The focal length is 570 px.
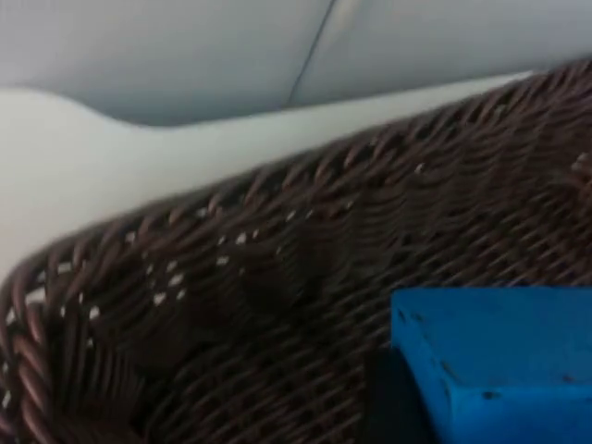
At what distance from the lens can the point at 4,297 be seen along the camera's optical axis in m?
0.130

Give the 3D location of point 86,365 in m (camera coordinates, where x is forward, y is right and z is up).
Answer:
(0.143, -0.053, -0.033)

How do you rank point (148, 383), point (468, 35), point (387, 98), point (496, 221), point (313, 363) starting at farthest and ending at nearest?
point (468, 35)
point (387, 98)
point (496, 221)
point (313, 363)
point (148, 383)

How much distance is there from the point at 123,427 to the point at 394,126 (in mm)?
123

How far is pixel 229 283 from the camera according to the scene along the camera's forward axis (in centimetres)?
17.7

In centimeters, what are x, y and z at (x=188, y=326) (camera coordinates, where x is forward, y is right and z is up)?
(18.0, -3.5, -3.0)

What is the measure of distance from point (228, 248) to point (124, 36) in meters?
0.107

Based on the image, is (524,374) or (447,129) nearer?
(524,374)

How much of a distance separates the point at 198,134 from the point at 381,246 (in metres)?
0.093

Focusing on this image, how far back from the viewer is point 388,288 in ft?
0.729

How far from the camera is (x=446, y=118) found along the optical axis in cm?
19.2

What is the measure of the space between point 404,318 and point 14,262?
0.490 ft

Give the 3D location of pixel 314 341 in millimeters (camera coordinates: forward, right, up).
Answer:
(203, 6, -39)

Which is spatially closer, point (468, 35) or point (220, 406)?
point (220, 406)

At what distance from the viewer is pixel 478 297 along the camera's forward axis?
120 millimetres

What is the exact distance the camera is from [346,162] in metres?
0.172

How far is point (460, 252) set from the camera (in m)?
0.240

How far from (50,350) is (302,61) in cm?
19.1

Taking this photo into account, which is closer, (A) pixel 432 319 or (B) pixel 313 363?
(A) pixel 432 319

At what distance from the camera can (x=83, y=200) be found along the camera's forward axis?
0.713 feet

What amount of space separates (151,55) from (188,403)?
0.458 ft

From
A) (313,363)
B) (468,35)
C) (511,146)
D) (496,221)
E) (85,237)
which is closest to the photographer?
(85,237)

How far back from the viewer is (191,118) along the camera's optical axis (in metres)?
0.287
